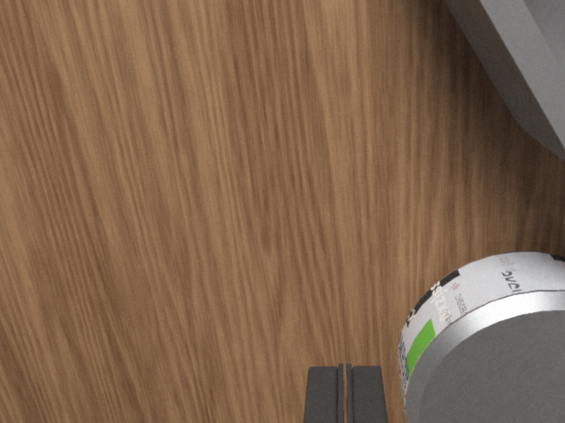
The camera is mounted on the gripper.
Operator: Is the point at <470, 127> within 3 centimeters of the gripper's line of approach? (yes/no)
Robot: no
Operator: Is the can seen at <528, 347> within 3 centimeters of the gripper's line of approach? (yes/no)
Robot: no
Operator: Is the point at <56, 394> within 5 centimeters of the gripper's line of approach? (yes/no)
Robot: no
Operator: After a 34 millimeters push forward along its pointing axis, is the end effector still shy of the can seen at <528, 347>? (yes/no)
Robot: no
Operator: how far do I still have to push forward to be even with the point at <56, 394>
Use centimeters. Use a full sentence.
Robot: Only counting the approach direction, the point at <56, 394> is forward of the fingertip plane by 6.0 centimeters.
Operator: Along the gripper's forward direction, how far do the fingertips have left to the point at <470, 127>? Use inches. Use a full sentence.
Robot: Moving straight along its axis, the tool tip reaches the level of the point at <470, 127> after 2.1 inches.
